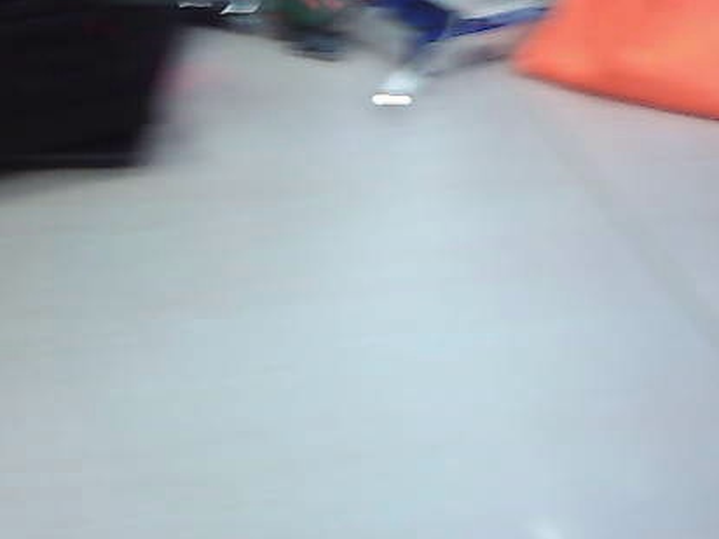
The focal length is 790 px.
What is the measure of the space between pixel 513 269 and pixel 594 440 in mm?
99

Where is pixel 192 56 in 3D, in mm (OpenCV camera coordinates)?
(-110, -141, 526)

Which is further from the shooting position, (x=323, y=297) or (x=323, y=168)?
(x=323, y=168)

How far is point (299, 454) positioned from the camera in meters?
0.264

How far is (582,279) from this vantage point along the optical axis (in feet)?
1.145

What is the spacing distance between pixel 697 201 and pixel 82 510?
0.325 meters

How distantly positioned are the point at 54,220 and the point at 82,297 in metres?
0.060

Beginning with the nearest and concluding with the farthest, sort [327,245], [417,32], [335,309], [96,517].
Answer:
[96,517] → [335,309] → [327,245] → [417,32]

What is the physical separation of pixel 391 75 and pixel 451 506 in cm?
33.5

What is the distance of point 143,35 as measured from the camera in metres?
0.514

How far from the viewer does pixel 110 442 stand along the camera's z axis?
0.264 metres

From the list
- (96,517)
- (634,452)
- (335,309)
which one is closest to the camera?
(96,517)

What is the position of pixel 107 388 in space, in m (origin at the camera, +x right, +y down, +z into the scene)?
(-0.091, 0.043, 0.283)

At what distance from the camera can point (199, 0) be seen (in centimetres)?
56.4

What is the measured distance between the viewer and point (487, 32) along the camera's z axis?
20.85 inches

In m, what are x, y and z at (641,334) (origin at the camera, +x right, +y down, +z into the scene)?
(0.114, 0.026, 0.322)

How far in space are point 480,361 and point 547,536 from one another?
0.077 m

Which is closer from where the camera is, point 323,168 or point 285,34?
point 323,168

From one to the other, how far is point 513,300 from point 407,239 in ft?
0.198

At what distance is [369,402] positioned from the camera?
0.284m

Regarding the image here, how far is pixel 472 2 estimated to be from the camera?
566mm

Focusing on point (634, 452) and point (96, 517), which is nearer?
point (96, 517)

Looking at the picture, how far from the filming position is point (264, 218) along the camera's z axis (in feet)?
1.231
